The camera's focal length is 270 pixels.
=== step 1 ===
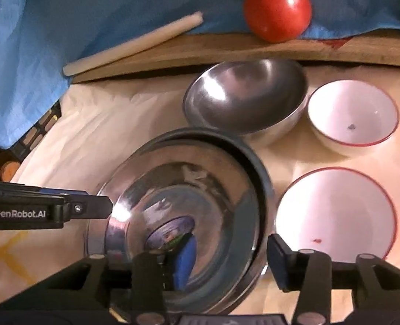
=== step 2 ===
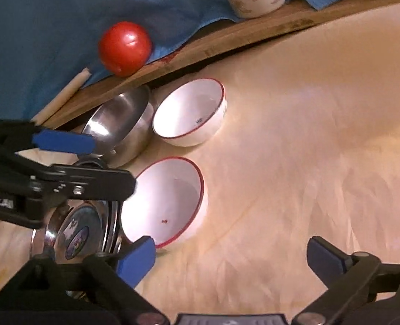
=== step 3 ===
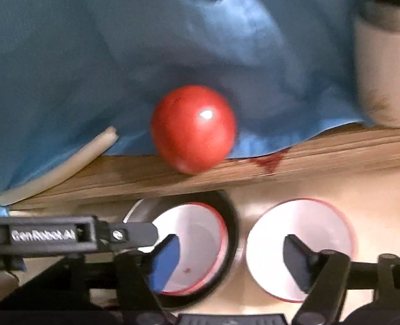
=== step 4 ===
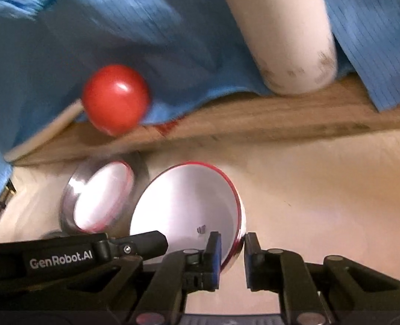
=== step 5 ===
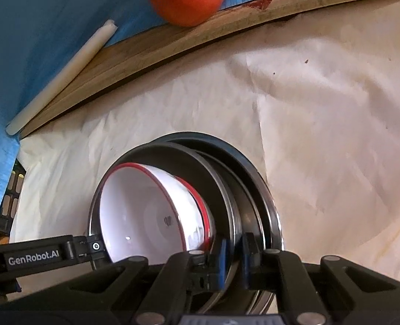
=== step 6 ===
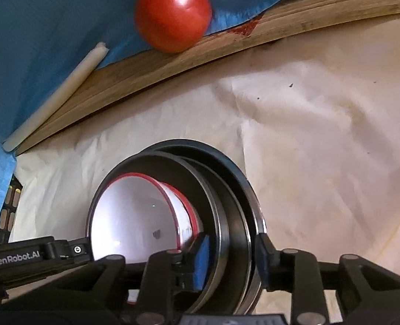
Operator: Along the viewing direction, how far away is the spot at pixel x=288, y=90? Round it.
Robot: 0.23 m
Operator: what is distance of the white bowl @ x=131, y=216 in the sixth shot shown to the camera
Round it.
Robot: 0.17 m
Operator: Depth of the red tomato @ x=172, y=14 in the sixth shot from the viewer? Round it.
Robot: 0.19 m
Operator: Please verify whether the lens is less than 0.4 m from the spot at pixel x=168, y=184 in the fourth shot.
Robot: yep
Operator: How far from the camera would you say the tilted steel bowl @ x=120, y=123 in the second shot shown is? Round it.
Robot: 0.35 m
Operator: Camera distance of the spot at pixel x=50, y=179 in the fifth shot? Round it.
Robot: 0.36 m
